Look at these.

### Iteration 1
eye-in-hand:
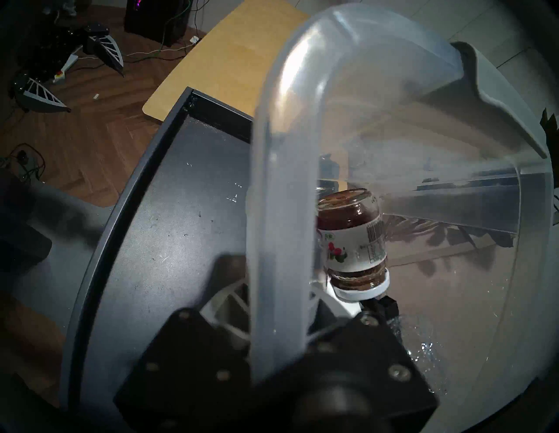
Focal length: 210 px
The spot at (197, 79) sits 54.2 centimetres from the camera.
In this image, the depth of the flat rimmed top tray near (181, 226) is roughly 33.9 centimetres.
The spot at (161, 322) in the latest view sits 28.3 centimetres from the camera.

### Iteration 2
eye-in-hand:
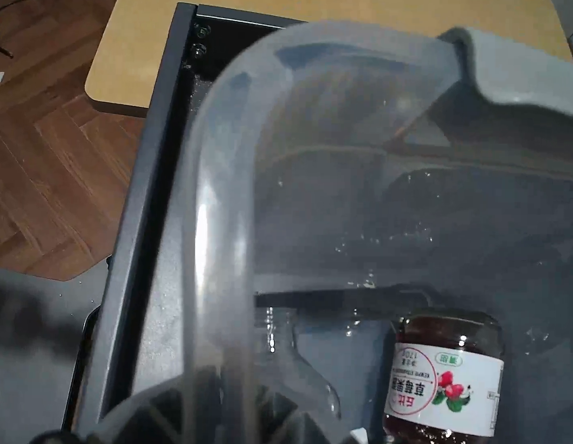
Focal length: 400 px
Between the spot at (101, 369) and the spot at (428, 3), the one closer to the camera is the spot at (101, 369).
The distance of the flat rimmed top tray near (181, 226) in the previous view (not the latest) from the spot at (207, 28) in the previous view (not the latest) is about 210.6 centimetres.

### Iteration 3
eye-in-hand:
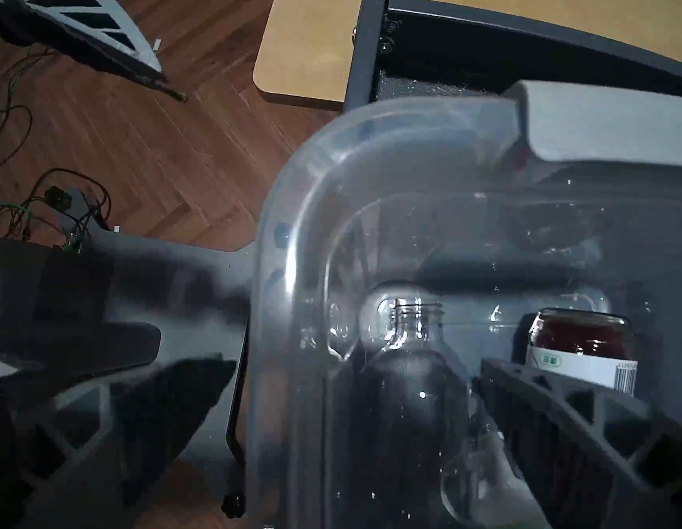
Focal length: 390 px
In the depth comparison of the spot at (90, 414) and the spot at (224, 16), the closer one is the spot at (90, 414).
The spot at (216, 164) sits 106.9 centimetres from the camera.
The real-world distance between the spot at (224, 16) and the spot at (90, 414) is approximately 137.0 centimetres.
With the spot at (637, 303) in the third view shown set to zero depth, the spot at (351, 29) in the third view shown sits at 10.6 centimetres.
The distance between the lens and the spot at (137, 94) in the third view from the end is 116.6 centimetres.
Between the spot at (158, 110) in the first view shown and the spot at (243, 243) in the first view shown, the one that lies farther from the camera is the spot at (158, 110) in the first view shown.
